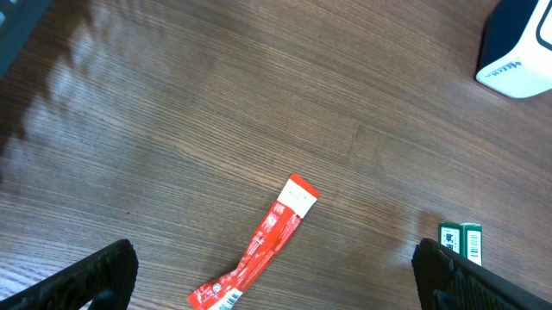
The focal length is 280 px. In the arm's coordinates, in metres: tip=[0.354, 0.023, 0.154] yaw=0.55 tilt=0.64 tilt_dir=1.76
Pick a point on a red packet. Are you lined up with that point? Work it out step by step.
Red packet: at (216, 296)
Going straight down, the gripper lands at: (227, 216)
Error right in the image ≈ -0.008 m
Error up in the image ≈ -0.067 m
Image right, in the arm's axes = (cos(yaw), sin(yaw)) = (cos(0.55), sin(0.55)) = (0.853, 0.523)
Image up, in the arm's axes = (-sin(yaw), cos(yaw)) = (-0.523, 0.853)
Move = error right × image right + error up × image up = -0.008 × (0.853, 0.523) + (-0.067) × (-0.523, 0.853) = (0.028, -0.061) m
Goal = tip + move = (0.354, 0.023) + (0.028, -0.061) = (0.382, -0.038) m
Length of the move = √(0.028² + (-0.061)²) = 0.067 m
Lined up (within 0.02 m)? 0.067 ≥ 0.02, so no
